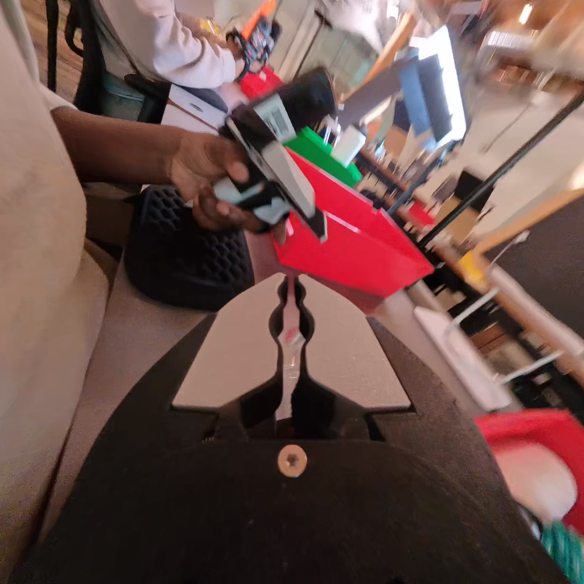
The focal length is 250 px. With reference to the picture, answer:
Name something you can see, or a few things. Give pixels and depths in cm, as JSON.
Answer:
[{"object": "green bin", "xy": [319, 151], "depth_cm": 73.0}, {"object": "red bin", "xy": [347, 252], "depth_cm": 36.4}]

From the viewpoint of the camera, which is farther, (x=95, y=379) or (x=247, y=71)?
(x=247, y=71)

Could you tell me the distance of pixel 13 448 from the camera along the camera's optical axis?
4.30 inches

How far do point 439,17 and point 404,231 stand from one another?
4.167 meters

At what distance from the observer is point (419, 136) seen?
0.960 meters

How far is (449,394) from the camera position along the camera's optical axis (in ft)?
0.221

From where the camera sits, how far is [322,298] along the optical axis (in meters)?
0.105

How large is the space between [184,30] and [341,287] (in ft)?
2.524

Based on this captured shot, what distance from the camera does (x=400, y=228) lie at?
88.50 inches

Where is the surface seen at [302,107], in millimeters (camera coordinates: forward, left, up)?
(238, -10, 180)

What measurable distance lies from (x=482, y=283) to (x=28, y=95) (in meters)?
2.097

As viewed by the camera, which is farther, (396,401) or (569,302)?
(569,302)

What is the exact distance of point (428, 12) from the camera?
368.7 cm

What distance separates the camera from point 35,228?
0.385 feet

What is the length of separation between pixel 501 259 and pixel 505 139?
18.538ft

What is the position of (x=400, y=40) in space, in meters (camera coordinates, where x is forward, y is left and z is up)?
(4.241, -1.877, 4.347)

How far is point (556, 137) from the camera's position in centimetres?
370.8

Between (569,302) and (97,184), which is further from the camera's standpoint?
(569,302)
